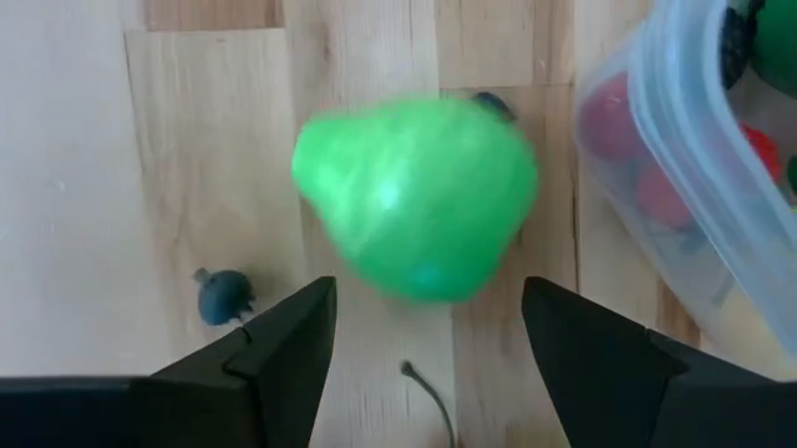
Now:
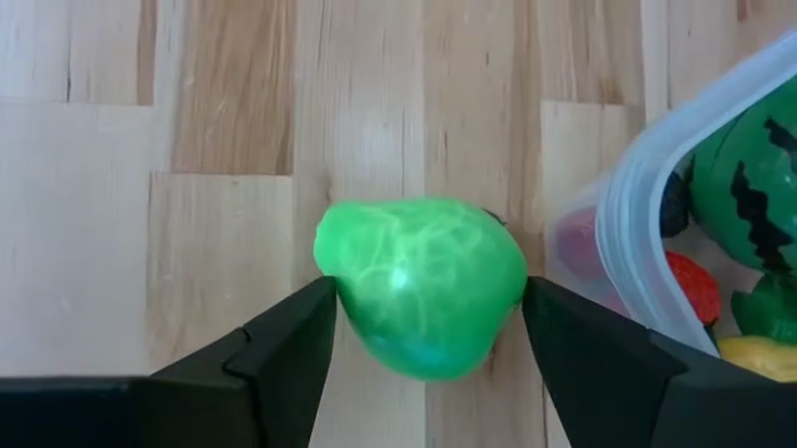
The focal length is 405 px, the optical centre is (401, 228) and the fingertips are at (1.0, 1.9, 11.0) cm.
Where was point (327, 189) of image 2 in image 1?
[325, 41]
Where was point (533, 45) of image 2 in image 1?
out of view
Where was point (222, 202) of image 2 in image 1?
[208, 62]
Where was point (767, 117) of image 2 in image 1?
out of view
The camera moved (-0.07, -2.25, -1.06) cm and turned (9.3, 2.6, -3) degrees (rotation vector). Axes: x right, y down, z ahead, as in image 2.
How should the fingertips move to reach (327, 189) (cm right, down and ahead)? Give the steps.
In image 1: (325, 41)
Lens distortion: small
Without the rotation = (325, 41) rotated by (-9.3, -2.6, 3) degrees = (319, 111)
Shift in y = 111 - 189 = -78 px
Pixels from centre = 111 - 228 = -117 px
Depth = (focal length * move down - pixels from centre * move ahead) / shift = (405 * (-2.25) - (-117) * (-1.06)) / (-78) = (-911.25 - 124.02) / (-78) = -1035.27 / (-78) = 13.3 cm
Right of the camera = (x - centre x) * depth / focal length = (327 - 401) * 13.3 / 405 = -2.4 cm
Down from the camera = (y - centre y) * depth / focal length = (189 - 228) * 13.3 / 405 = -1.3 cm
From the fingertips = (right, down, depth) - fingertips = (-2.4, -1.3, 13.3) - (1.0, 1.9, 11.0) = (-3.4, -3.2, 2.3) cm
Between the fingers? no
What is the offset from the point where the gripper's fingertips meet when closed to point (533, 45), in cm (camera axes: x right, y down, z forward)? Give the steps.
In image 1: out of view, so can't triangulate
Depth ≈ 14.5 cm
Right of the camera = (x - centre x) * depth / focal length = (533 - 401) * 14.5 / 405 = 4.7 cm
Down from the camera = (y - centre y) * depth / focal length = (45 - 228) * 14.5 / 405 = -6.6 cm
From the fingertips = (right, down, depth) - fingertips = (4.7, -6.6, 14.5) - (1.0, 1.9, 11.0) = (3.7, -8.5, 3.5) cm
Between the fingers? no
